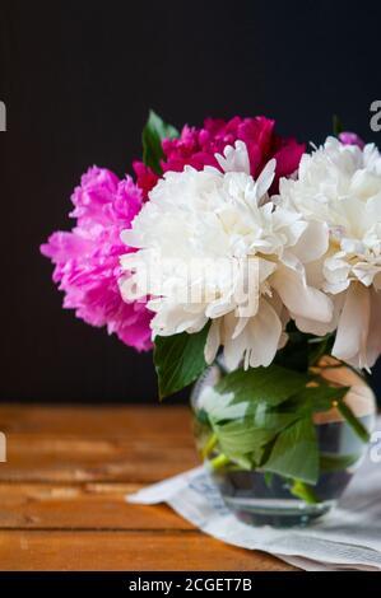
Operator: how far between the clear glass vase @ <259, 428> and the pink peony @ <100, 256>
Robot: I'd say 20.6 cm.
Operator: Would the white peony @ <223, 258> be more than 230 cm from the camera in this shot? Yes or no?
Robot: No
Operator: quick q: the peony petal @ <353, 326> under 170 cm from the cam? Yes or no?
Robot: Yes
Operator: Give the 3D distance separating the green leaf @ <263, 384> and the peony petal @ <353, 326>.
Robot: Estimated: 14.0 cm.
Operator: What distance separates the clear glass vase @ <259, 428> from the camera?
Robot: Depth: 120.2 cm.
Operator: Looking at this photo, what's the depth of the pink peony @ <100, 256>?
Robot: Its depth is about 112.8 cm.
